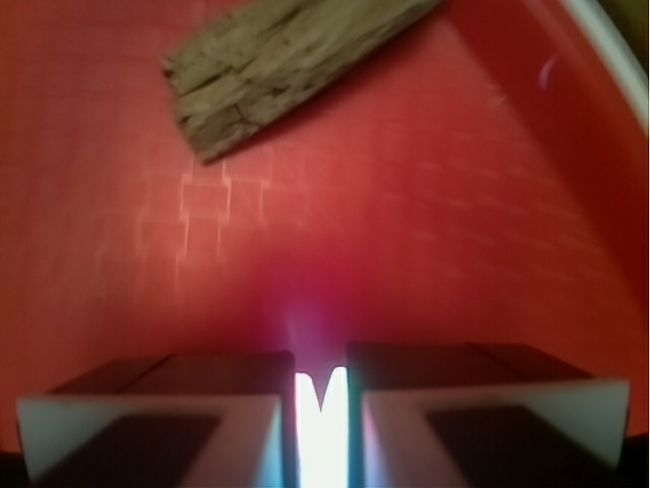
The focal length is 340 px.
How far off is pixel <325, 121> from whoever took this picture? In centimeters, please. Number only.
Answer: 8.0
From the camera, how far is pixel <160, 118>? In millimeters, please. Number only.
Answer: 77
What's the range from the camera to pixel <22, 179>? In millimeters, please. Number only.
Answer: 73
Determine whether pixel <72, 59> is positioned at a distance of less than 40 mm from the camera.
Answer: No.
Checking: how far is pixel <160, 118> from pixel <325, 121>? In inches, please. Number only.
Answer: 1.5
